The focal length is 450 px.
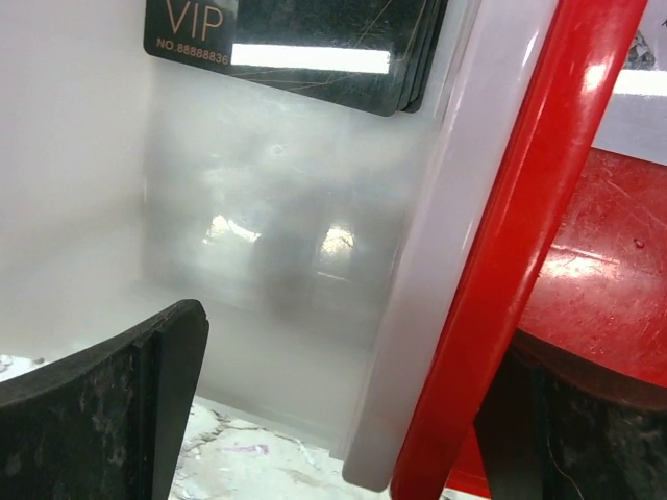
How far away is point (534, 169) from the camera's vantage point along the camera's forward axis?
6.8 cm

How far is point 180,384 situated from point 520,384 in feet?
0.294

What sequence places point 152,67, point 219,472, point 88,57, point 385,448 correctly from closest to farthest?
point 385,448
point 88,57
point 152,67
point 219,472

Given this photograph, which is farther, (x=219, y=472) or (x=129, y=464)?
(x=219, y=472)

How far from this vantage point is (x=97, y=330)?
0.153 m

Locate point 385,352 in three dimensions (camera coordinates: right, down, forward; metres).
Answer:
(0.010, 0.019, 0.085)

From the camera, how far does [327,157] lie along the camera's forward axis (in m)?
0.154

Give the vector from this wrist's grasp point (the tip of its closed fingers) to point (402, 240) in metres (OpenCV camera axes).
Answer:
(0.026, -0.023, 0.008)

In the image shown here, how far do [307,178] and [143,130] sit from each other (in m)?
0.063

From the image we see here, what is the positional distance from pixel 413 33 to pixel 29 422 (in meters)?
0.128

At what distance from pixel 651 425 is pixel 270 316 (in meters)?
0.142

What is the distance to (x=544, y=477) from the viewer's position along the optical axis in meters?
0.081

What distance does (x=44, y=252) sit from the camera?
0.420 feet

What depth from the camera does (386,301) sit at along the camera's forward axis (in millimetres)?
166

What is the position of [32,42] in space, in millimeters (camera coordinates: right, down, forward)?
(-73, -51, 111)

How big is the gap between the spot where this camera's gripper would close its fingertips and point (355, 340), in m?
0.032

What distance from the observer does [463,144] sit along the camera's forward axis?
70 mm

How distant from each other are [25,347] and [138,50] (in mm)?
101

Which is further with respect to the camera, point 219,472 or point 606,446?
point 219,472

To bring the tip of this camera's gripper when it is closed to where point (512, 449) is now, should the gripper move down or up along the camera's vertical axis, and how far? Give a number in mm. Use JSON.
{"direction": "down", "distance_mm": 24}

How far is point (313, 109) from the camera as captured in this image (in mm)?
149

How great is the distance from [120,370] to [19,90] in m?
0.073

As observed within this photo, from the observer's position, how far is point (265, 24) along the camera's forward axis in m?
0.140

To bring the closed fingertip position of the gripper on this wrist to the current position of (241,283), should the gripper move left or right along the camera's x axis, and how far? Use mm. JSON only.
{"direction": "left", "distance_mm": 34}

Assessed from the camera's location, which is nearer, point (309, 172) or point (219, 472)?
point (309, 172)

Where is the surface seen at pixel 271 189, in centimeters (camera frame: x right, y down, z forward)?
(-2.2, -2.2, 16.2)

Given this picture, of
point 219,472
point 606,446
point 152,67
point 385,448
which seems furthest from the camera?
point 219,472
